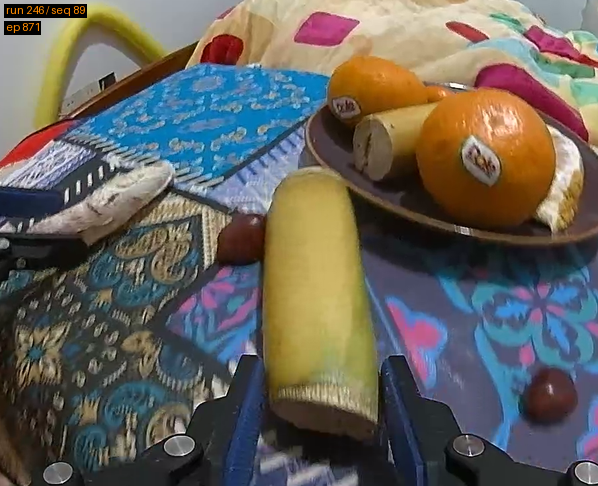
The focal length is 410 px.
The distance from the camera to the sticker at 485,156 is 14.9 cm.
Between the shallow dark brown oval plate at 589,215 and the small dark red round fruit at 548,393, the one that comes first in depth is the small dark red round fruit.
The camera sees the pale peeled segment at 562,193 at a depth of 18.1 cm.
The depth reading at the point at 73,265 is 18.7 cm.
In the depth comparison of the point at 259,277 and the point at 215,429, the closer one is the point at 215,429.
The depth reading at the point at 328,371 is 10.9 cm.
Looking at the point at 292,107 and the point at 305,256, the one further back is the point at 292,107.
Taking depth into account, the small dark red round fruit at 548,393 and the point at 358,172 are 14.8 cm apart.
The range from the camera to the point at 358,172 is 22.0 cm.
